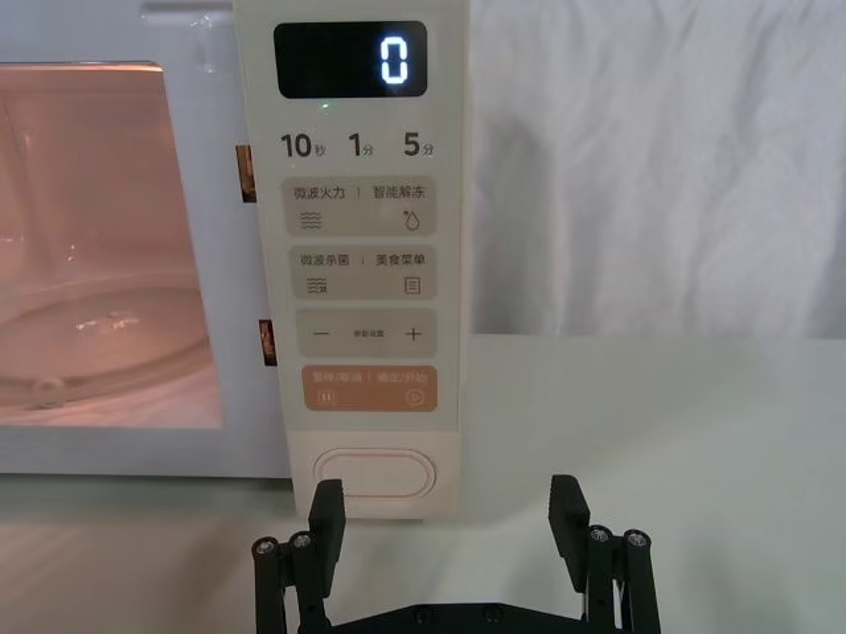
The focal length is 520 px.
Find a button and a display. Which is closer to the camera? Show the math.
Button: at (372, 472), depth ≈ 24.6 cm
Display: at (327, 60), depth ≈ 17.9 cm
Depths: 17.9 < 24.6
Answer: display
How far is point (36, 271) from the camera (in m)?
0.476
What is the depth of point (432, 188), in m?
0.195
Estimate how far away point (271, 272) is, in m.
0.209
